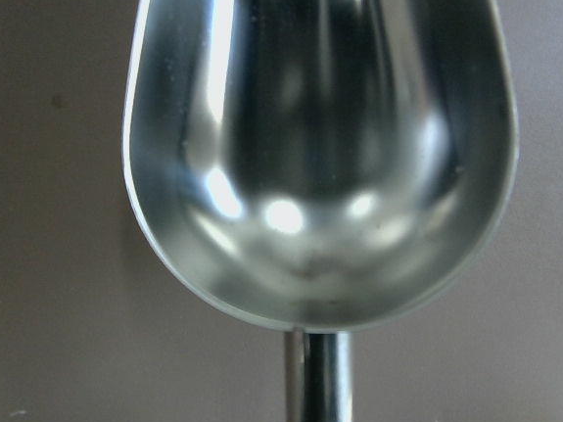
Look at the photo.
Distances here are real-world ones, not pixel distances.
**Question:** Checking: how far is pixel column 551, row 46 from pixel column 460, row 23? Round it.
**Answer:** 0.08 m.

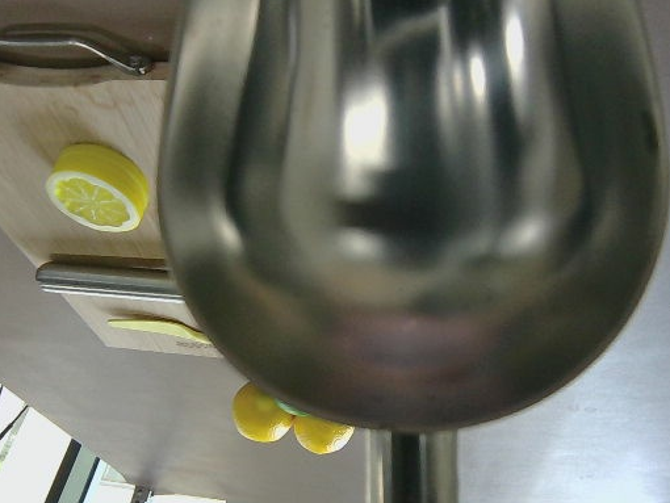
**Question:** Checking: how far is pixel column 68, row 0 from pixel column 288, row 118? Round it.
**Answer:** 0.27 m.

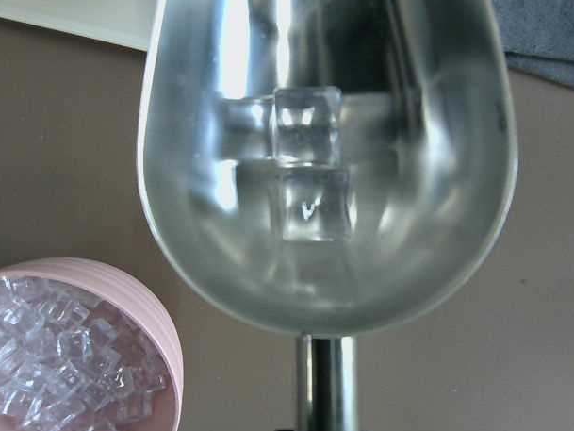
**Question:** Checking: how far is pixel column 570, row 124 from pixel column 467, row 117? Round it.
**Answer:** 0.29 m.

